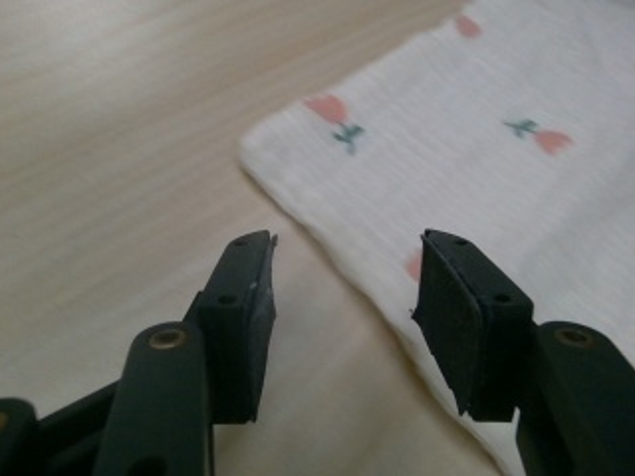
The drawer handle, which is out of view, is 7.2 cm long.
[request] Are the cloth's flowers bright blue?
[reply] No, they're pinkish-coral.
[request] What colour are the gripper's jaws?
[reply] The gripper's jaws are black.
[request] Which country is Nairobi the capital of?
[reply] Kenya
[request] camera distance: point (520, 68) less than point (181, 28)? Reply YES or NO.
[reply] NO
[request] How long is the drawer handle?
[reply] The drawer handle is 7.2 cm long.
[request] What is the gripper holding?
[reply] The gripper isn't holding anything; its jaws are open.
